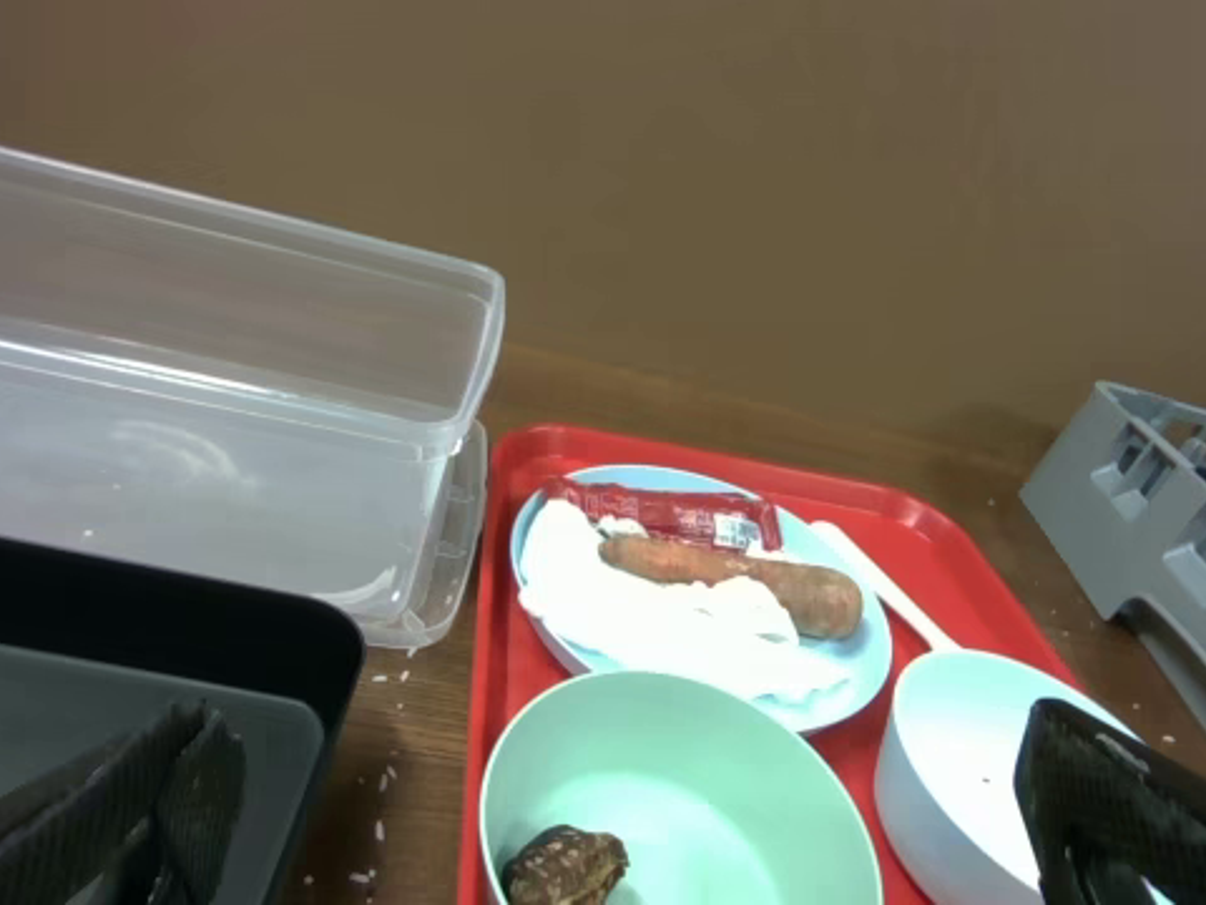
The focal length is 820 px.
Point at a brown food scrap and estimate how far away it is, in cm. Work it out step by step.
Position in the image: (569, 866)
Edge pixels: (506, 864), (626, 864)
Size in pixels = 626 - 506 = 120 px
True size ≈ 3.8 cm
Depth = focal length × true size / size in pixels = 820 × 3.8 / 120 = 26.0 cm
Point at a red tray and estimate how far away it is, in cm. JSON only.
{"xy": [920, 549], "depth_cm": 50.9}
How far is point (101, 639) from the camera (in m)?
0.282
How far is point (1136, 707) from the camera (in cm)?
43.2
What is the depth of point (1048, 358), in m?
0.647
